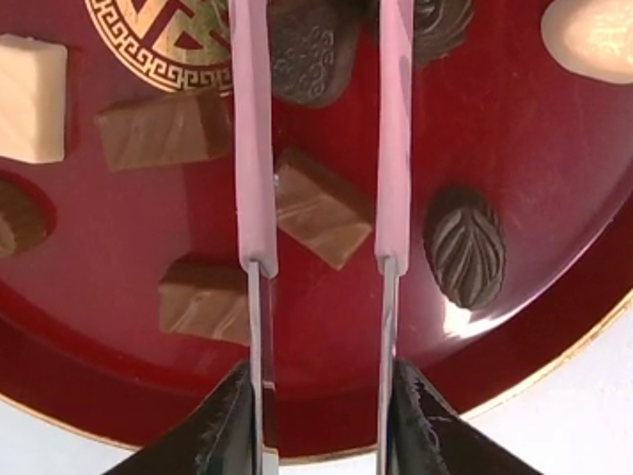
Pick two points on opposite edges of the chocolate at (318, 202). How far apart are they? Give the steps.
True span ≈ 2.2 cm
Edges: (294, 237), (338, 177)
Span in pixels = √((338 − 294)² + (237 − 177)²) = 74 px
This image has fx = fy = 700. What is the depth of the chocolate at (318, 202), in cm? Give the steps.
Depth = focal length × true span / span in pixels = 700 × 2.2 / 74 = 20.8 cm
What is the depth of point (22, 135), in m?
0.21
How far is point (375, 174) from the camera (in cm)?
21.1
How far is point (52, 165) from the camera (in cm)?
22.7
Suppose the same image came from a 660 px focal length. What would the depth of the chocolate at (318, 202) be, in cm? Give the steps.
Depth = focal length × true span / span in pixels = 660 × 2.2 / 74 = 19.6 cm
